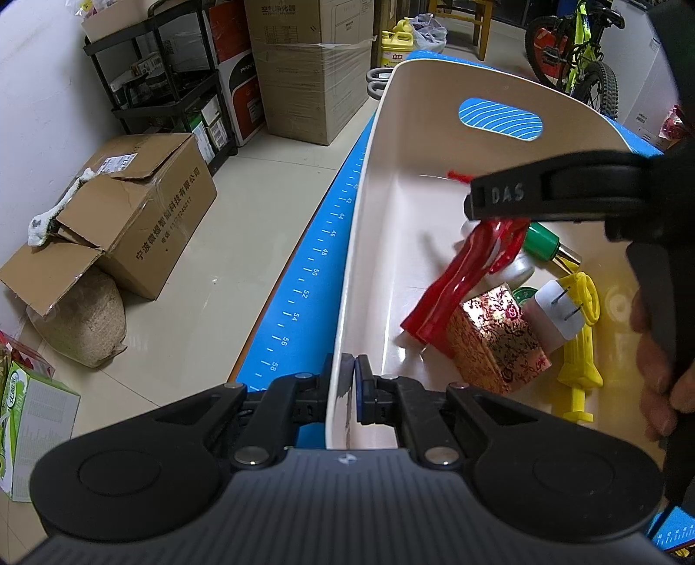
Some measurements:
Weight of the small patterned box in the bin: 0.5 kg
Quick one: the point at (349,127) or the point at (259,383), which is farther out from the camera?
point at (349,127)
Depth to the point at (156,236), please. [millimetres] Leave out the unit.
684
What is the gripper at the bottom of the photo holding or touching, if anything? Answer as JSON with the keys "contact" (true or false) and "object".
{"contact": true, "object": "the wall of the white bin"}
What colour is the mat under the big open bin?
Blue with white markings
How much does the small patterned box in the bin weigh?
The small patterned box weighs 0.5 kg.
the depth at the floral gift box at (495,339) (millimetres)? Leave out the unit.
166
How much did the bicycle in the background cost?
The photo doesn't show what the bicycle cost, so I can't tell.
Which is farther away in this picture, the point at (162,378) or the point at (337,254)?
point at (162,378)
